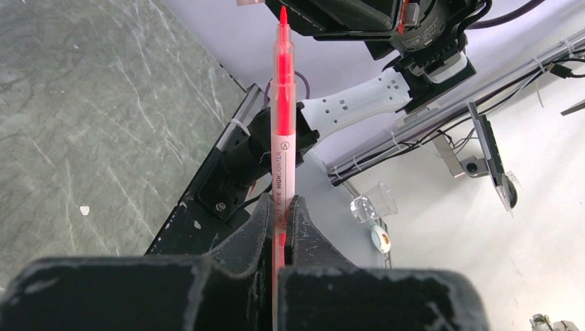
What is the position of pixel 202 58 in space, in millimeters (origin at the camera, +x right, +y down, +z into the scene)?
(-171, -205, 619)

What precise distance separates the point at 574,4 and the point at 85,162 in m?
0.851

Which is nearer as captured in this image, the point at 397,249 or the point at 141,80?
the point at 141,80

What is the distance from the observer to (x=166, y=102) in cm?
48.0

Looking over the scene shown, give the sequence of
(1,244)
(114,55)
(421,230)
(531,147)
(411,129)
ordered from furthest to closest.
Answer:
1. (421,230)
2. (531,147)
3. (411,129)
4. (114,55)
5. (1,244)

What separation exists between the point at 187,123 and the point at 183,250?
0.658 ft

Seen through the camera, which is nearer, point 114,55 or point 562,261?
point 114,55

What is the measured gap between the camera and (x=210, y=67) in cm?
62.5

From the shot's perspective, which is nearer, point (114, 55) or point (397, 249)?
point (114, 55)

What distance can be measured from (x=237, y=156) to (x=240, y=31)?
330 millimetres

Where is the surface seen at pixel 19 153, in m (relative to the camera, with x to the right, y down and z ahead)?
(-0.246, -0.011, 0.294)

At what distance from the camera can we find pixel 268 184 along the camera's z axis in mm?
582

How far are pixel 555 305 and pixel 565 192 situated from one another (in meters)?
0.724

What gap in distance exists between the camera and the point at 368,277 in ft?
0.109

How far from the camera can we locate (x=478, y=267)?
1.322 m

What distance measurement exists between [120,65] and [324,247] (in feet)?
1.511

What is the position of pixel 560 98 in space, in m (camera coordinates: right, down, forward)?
(0.627, -0.157, 0.731)

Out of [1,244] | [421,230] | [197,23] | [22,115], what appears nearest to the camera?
[1,244]

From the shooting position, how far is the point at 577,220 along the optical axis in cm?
111.4

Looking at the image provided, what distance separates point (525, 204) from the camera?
108.8 centimetres

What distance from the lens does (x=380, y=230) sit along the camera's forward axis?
0.854 m

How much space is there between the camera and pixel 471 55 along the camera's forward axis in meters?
0.660

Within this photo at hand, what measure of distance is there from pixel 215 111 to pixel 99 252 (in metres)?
0.319
